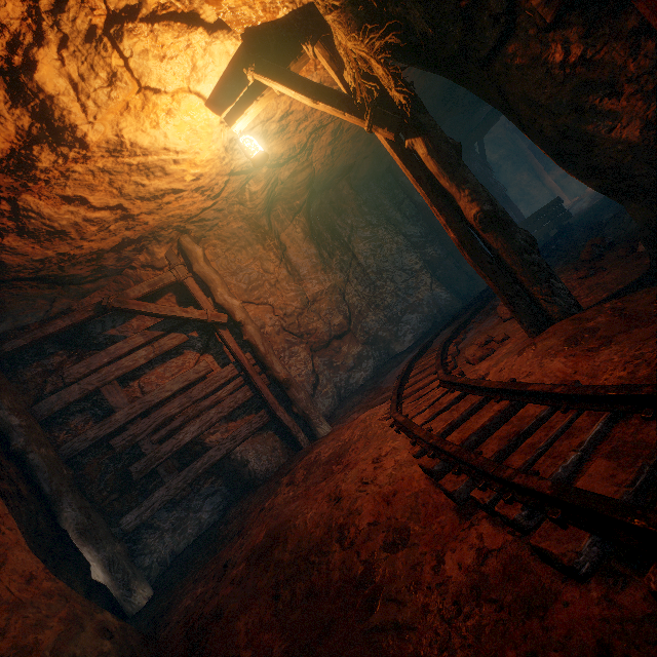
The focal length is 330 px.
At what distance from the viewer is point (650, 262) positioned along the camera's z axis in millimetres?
3191

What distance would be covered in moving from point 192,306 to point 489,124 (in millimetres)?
9968

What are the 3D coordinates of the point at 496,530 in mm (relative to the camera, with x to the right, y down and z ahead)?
(895, 1075, 1751)

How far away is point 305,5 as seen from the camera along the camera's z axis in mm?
3189

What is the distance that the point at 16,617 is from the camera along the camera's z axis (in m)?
2.30

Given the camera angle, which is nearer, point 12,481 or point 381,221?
point 12,481

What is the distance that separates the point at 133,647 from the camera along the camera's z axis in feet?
8.67

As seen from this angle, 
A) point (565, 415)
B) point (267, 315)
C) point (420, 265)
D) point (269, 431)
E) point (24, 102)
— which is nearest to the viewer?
point (565, 415)

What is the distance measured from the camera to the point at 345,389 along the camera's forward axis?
7.84 m

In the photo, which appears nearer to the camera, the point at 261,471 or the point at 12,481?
the point at 12,481

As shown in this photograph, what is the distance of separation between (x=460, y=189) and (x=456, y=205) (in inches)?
6.8

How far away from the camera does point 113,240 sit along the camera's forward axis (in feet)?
16.7

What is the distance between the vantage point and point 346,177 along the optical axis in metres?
8.47

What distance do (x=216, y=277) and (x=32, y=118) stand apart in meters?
3.43

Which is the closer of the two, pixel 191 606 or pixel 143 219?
pixel 191 606

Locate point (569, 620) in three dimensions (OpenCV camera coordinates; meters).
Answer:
(0.84, 1.02, 1.14)

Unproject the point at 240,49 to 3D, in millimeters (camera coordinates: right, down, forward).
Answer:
(-994, -3155, 3719)

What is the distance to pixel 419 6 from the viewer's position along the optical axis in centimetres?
262

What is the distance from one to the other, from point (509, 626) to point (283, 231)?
24.1ft

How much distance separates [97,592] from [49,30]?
610cm

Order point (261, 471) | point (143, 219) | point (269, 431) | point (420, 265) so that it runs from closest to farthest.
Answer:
point (143, 219) → point (261, 471) → point (269, 431) → point (420, 265)

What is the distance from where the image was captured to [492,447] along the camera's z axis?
218 cm

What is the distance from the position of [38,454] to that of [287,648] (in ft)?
14.1
